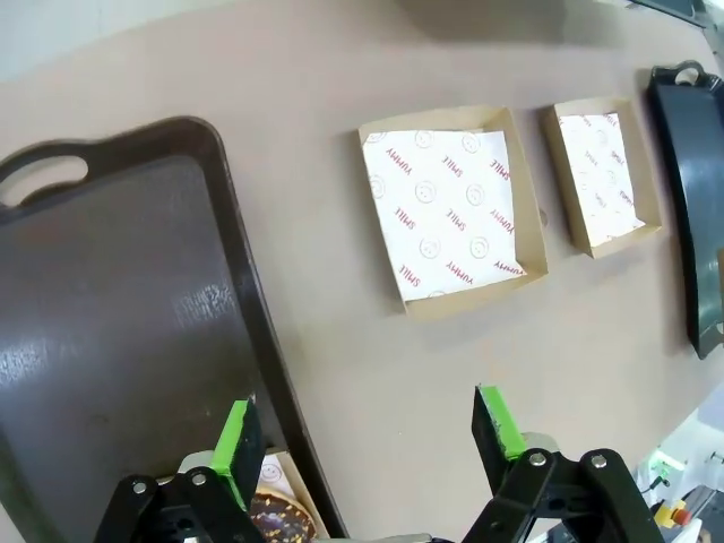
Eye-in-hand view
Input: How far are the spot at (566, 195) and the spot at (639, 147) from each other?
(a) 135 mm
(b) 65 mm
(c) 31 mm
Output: (a) 135 mm
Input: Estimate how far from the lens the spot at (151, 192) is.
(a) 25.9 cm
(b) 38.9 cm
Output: (a) 25.9 cm
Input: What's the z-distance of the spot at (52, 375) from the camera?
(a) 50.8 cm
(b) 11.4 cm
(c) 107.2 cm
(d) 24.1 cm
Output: (d) 24.1 cm
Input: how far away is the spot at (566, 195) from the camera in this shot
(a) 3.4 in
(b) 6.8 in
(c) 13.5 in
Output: (c) 13.5 in
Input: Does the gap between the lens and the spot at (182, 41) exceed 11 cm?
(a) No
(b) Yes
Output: (b) Yes
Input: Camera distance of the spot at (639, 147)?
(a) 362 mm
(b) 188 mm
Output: (a) 362 mm
